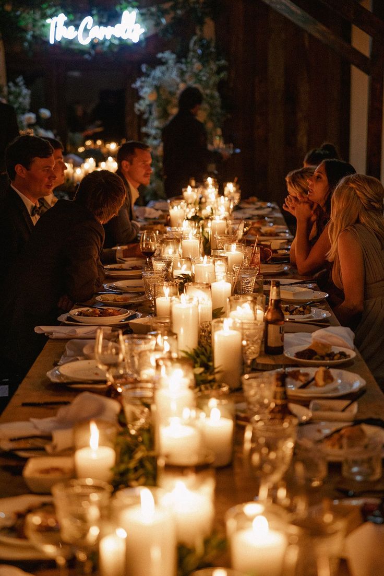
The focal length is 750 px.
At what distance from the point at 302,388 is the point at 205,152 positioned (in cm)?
628

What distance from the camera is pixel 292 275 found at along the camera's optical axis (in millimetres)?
4137

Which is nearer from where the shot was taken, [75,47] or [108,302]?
[108,302]

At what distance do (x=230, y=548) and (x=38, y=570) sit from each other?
355mm

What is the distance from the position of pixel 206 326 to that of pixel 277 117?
8.33 m

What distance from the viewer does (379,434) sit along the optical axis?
5.41 ft

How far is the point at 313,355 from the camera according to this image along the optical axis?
236cm

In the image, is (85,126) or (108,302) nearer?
(108,302)

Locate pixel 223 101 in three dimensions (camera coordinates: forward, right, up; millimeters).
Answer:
(10352, 438, 2584)

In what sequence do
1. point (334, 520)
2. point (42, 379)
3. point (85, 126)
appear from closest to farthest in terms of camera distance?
point (334, 520), point (42, 379), point (85, 126)

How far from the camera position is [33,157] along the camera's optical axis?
14.5ft

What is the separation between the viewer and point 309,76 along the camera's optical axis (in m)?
9.97

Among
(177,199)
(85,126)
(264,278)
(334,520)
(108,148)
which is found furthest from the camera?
(85,126)

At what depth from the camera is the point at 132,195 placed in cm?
592

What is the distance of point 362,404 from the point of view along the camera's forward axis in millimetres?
1956

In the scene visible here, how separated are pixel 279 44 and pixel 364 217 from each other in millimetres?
7145

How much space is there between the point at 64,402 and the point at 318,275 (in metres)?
2.42

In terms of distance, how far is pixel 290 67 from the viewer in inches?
398

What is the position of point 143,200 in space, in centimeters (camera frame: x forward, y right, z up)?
(1156, -76, 135)

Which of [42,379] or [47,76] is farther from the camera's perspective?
[47,76]

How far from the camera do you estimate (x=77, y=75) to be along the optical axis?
13469 mm

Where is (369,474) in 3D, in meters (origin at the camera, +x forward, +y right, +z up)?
(1.51, 0.36, -0.38)

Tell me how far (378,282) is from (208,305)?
4.49 ft
